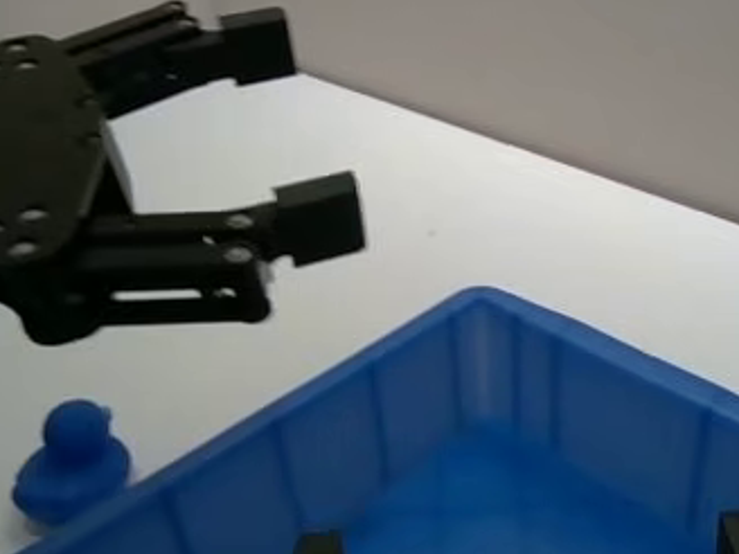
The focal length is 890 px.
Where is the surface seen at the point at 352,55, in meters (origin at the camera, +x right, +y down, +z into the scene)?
(-0.012, -0.195, 0.805)

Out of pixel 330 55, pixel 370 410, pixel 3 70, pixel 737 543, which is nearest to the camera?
pixel 737 543

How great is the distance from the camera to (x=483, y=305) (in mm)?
390

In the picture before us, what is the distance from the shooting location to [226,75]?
261 millimetres

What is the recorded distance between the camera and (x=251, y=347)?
0.50m

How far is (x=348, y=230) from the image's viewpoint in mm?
209

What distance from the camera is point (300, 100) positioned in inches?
31.22

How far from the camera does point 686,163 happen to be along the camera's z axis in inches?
22.73

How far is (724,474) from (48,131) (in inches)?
10.06

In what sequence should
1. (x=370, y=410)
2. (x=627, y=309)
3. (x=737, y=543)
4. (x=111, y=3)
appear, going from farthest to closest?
(x=111, y=3), (x=627, y=309), (x=370, y=410), (x=737, y=543)

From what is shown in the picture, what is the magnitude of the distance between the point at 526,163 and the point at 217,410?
314 mm

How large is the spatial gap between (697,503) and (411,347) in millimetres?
133

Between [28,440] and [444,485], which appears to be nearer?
[444,485]

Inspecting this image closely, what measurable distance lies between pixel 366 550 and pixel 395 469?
0.04 m

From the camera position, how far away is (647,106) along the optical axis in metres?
0.58

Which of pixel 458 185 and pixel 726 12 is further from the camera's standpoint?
pixel 458 185

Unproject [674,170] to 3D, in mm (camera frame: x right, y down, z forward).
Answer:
(208, -73, 586)

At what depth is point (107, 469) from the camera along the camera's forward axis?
40.3 centimetres

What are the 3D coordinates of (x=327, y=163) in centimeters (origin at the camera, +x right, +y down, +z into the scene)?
(-2.9, -8.5, 68.6)

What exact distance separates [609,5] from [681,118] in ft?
0.29

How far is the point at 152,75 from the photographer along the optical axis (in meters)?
0.26

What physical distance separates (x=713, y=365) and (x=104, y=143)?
33.4cm

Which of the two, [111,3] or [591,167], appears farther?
[111,3]
